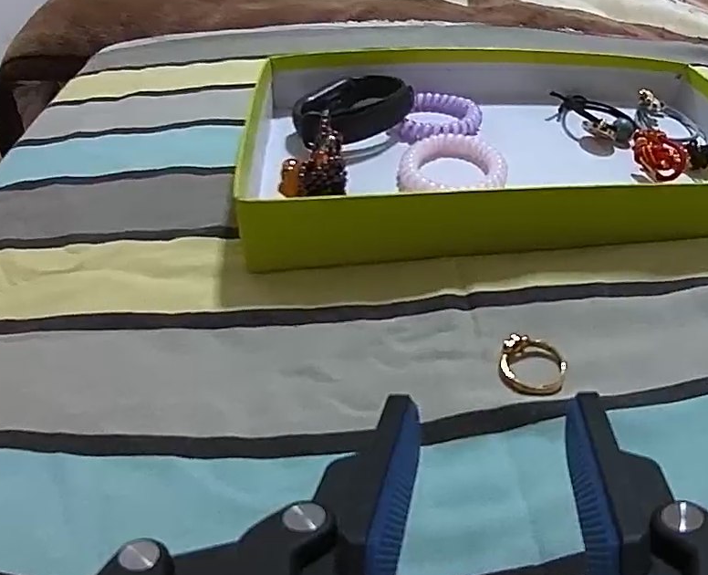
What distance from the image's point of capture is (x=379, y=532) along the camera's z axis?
0.08 meters

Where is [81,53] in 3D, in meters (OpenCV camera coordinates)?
(-0.396, -0.307, 0.666)

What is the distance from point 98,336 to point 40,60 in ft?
2.26

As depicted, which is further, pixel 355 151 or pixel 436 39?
pixel 436 39

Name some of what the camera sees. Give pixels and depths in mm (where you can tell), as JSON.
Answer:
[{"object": "striped cloth", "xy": [131, 351], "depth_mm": 194}, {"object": "lime-green tray", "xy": [524, 223], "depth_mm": 210}, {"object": "gold ring", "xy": [531, 366]}]

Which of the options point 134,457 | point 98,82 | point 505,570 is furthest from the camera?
point 98,82

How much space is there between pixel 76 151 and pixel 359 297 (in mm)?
210

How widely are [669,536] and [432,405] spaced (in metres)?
0.11

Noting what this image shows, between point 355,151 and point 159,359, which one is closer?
point 159,359

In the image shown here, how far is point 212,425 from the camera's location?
172 millimetres

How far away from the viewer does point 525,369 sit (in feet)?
0.59

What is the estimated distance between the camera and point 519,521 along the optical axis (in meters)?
0.14

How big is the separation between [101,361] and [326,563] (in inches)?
5.69

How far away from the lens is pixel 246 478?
15.8cm

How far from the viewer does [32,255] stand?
234 millimetres

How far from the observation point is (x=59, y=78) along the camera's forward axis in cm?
69.2

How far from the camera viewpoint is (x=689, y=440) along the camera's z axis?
6.03 inches

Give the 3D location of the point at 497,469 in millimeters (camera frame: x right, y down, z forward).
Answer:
(40, 54, 155)
